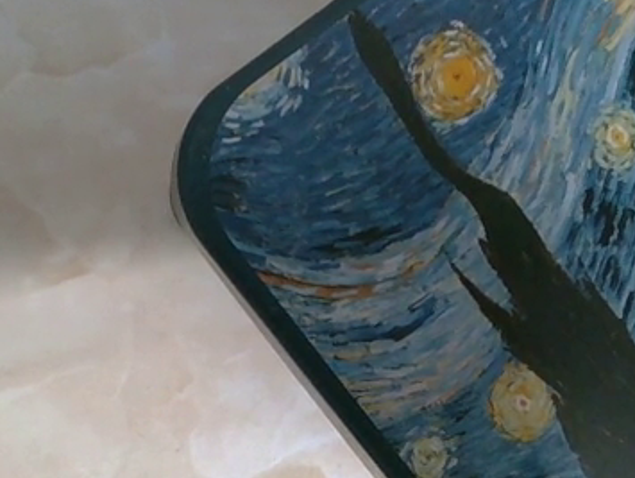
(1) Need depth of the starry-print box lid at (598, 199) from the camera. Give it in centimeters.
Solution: Around 10.3 cm.
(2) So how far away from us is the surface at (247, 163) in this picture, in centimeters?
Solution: The surface at (247, 163) sits about 9.5 cm away.
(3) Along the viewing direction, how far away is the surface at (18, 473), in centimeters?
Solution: I'd say 15.3 cm.
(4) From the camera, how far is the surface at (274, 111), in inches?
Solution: Looks like 3.8 in.
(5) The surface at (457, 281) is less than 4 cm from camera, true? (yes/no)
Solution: no
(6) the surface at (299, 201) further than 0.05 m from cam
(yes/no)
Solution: yes
